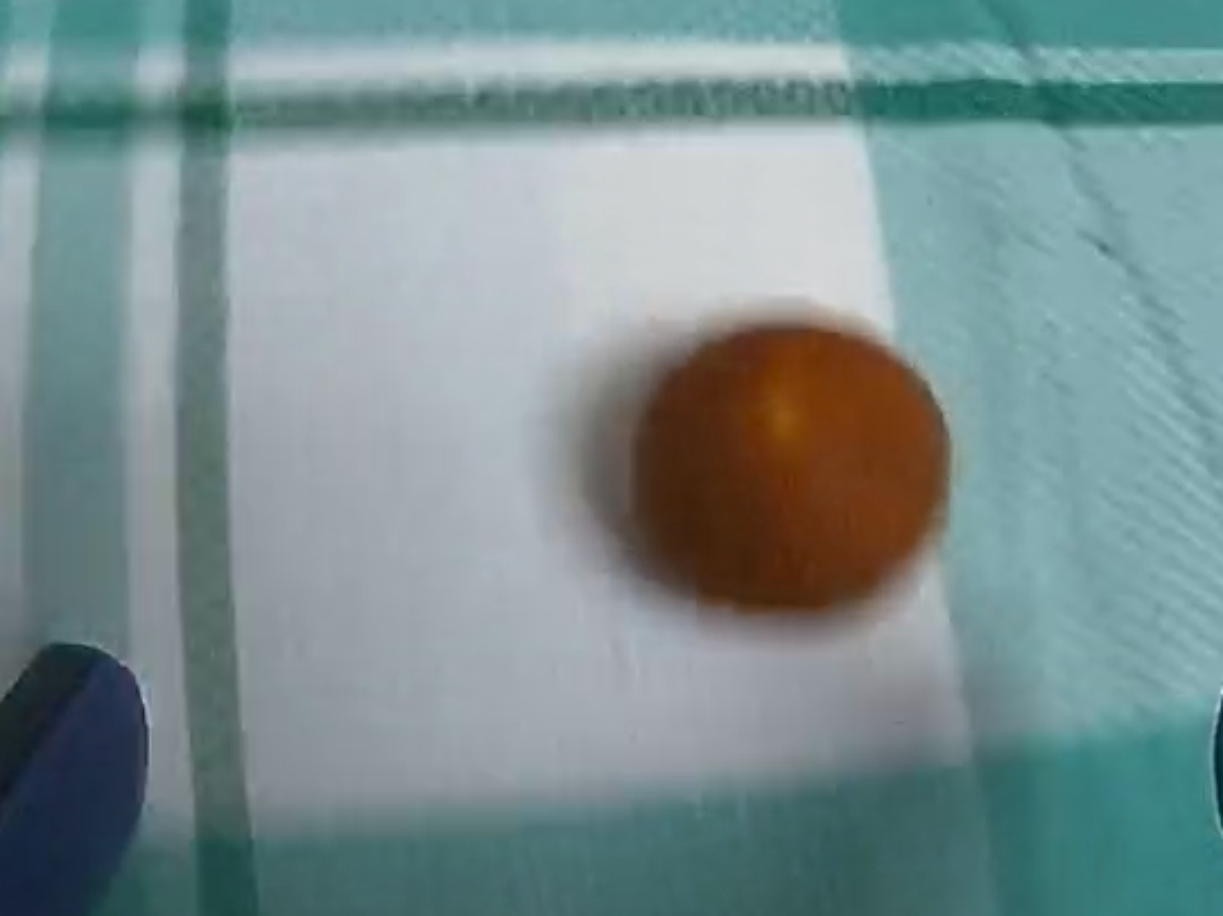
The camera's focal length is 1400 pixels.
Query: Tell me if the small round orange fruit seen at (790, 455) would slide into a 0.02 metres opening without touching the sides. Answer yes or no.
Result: no
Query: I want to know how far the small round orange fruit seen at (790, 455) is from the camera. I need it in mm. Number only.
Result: 127
